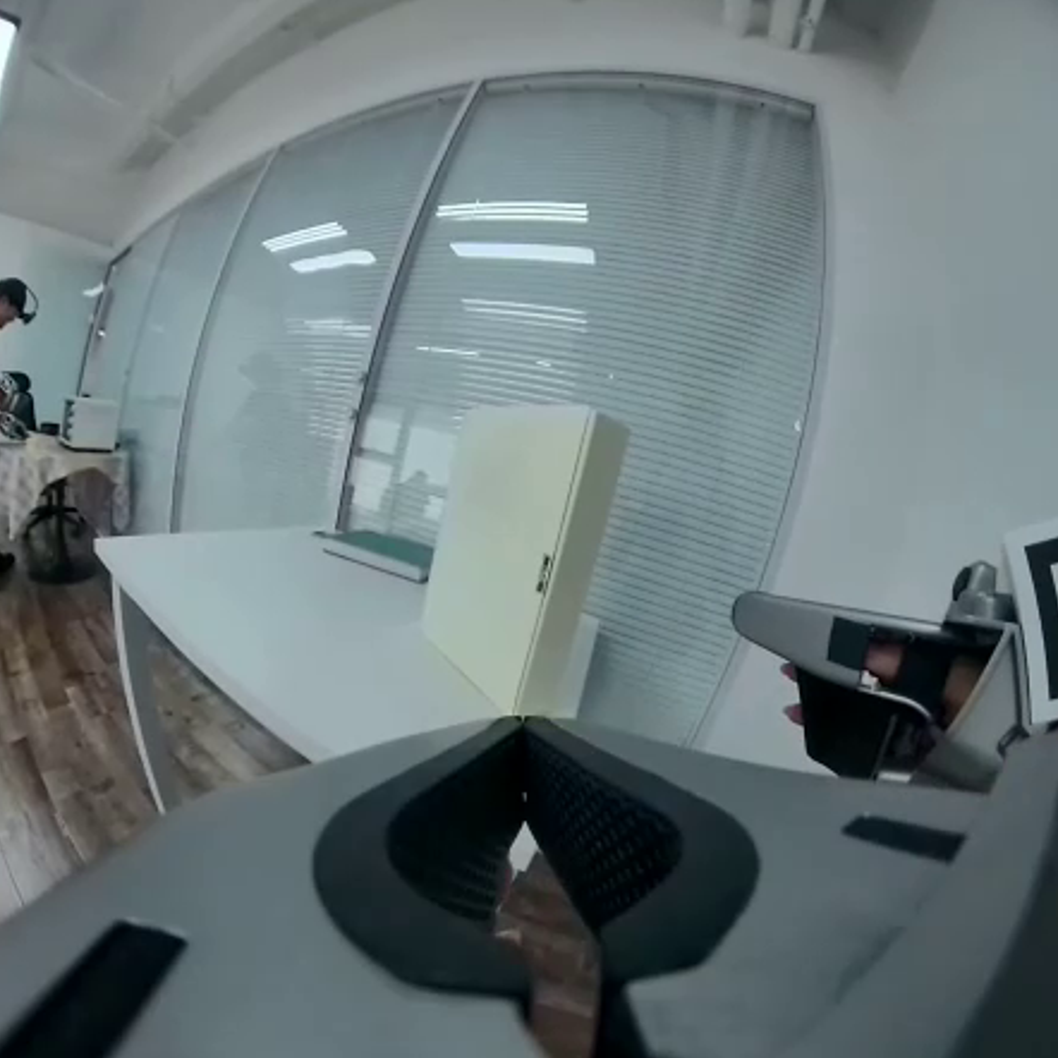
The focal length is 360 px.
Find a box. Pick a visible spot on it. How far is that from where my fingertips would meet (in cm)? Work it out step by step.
Where the fingertips would meet: at (551, 706), depth ≈ 11.0 cm
Box: at (513, 561), depth ≈ 36.0 cm
Forward = object depth − fingertip depth = 36.0 − 11.0 = 25.0 cm
Right of the fingertips ≈ -2.1 cm
Down from the fingertips ≈ -3.3 cm
Distance = √(forward² + right² + down²) = √(25.0² + (-2.1)² + (-3.3)²) = 25.3 cm
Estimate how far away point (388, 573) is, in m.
0.700
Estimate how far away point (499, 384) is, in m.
0.808
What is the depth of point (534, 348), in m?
0.778
